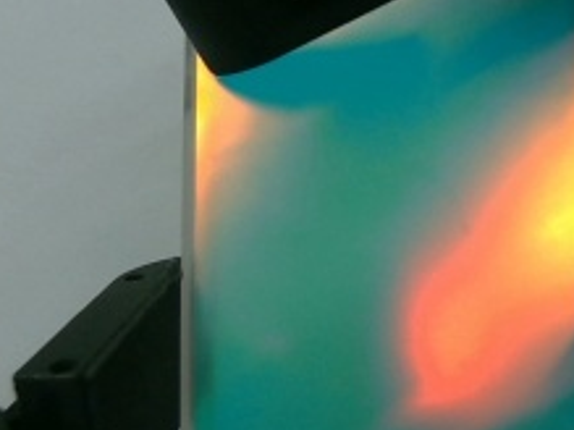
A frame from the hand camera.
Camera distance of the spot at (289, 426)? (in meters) Close to 0.078 meters.
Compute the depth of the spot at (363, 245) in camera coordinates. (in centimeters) About 8.2 centimeters from the camera.
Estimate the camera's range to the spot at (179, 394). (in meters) The spot at (179, 394) sits about 0.085 meters away.
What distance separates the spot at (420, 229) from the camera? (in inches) 3.2 inches, roughly.
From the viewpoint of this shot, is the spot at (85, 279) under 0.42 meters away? Yes
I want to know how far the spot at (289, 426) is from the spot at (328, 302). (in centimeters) My estimate is 1.8 centimeters.
